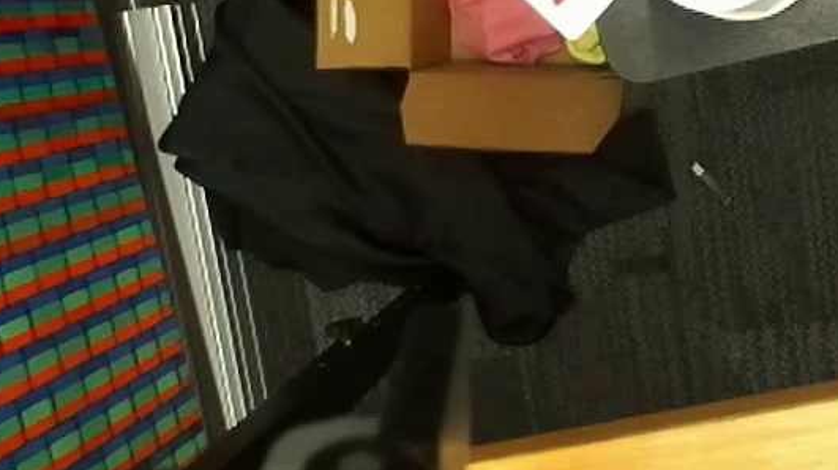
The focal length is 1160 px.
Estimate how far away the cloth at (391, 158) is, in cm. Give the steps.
True size ≈ 48.4 cm
Edges: (199, 71), (577, 242)
Size in pixels = √((577 − 199)² + (242 − 71)²) = 415 px
Depth = focal length × true size ÷ size in pixels = 1160 × 48.4 ÷ 415 = 135.3 cm
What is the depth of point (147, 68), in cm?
139.4
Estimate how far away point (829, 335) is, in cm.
140.6
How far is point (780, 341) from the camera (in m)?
1.418
